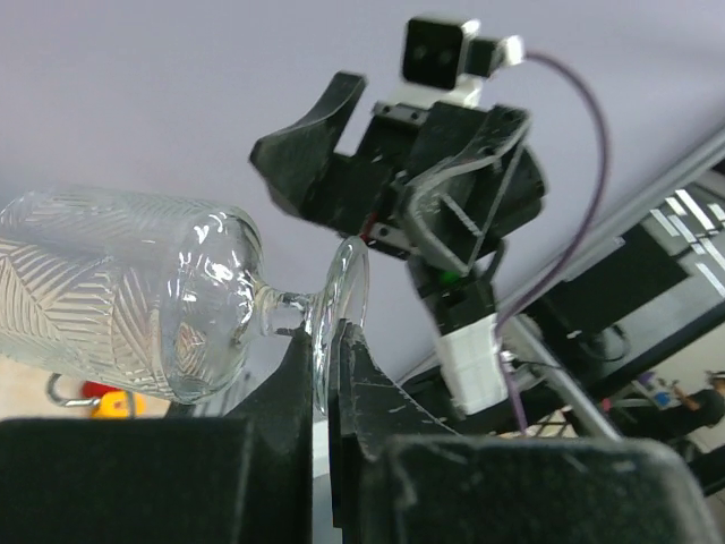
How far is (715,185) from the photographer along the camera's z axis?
13.604ft

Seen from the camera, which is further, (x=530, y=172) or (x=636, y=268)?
(x=636, y=268)

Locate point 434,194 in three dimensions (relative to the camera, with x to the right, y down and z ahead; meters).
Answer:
(0.034, -0.037, 0.236)

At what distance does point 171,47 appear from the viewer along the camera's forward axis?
637mm

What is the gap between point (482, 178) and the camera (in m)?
0.275

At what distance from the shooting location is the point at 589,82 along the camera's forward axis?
0.676m

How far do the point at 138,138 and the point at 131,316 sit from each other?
659mm

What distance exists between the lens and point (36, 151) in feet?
2.289

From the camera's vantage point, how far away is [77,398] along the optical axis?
0.620 m

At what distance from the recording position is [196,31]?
2.064 feet

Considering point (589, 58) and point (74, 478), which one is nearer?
point (74, 478)

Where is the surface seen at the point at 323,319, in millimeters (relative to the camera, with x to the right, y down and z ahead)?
(-11, 13, 138)

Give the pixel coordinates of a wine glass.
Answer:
[114,294]

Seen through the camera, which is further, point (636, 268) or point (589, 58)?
point (636, 268)

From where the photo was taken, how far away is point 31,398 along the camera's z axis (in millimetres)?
574

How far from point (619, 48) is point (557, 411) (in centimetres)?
70.8

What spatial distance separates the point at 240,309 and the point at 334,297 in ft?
0.100

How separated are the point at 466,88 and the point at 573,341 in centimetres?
74.7
